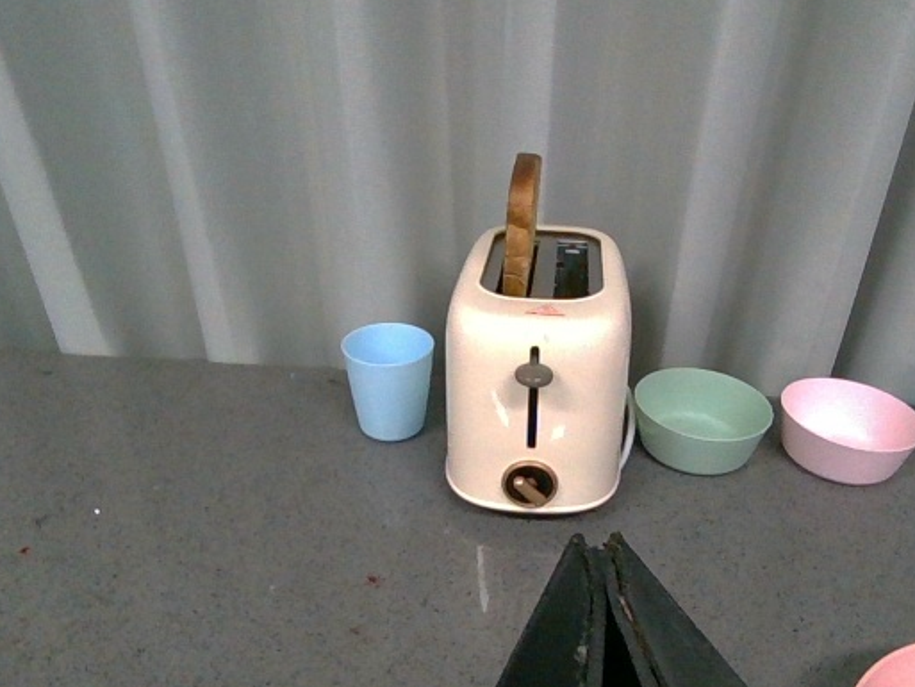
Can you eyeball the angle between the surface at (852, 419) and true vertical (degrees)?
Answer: 51°
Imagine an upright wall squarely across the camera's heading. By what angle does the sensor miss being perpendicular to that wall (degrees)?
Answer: 64°
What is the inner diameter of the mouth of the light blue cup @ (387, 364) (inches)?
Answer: 2.9 inches
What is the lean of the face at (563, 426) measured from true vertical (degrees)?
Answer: 1°
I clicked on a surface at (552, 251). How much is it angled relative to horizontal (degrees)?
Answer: 2°
